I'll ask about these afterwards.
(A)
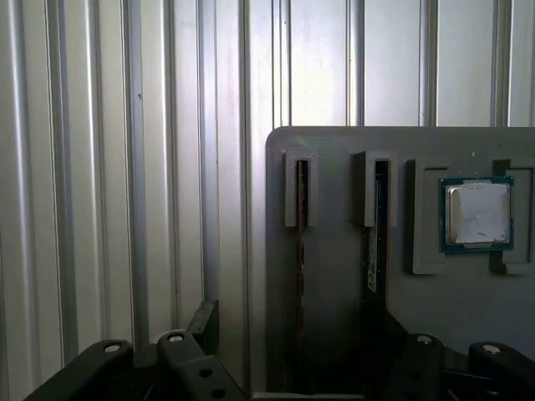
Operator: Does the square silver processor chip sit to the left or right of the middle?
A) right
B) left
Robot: A
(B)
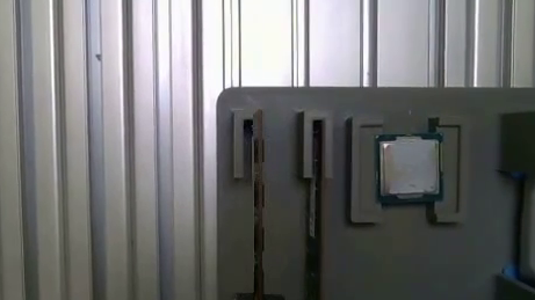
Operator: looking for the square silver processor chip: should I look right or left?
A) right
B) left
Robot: A
